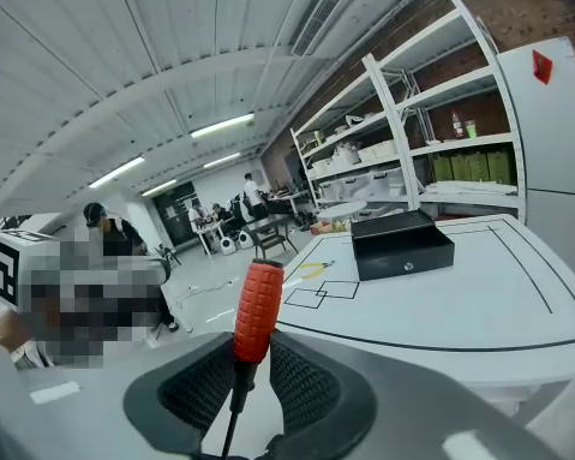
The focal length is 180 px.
Question: Measure the surface at x=351, y=294 to the surface at x=157, y=183, straight line. I need it in feet.
Answer: 21.1

Question: Please tell me the depth of the surface at x=157, y=183 as seen from the camera. I need it in feet.
Answer: 16.0

Question: Is the red handle @ x=256, y=308 nearer than 0.2 ft to the camera or not? Write 1 for yes and 0 for no.
Answer: 0

